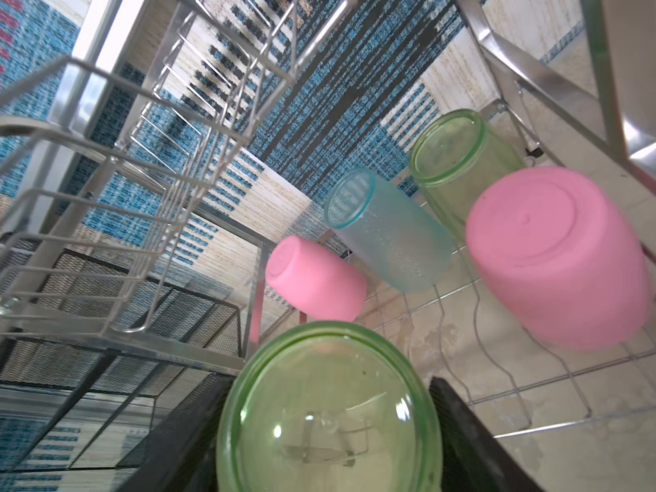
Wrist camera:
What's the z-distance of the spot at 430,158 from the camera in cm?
21.9 centimeters

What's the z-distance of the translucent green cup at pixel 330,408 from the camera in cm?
7.6 centimeters

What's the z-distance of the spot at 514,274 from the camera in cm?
13.2 centimeters

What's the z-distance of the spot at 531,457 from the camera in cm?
21.4 centimeters

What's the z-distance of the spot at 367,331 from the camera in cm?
8.8 centimeters

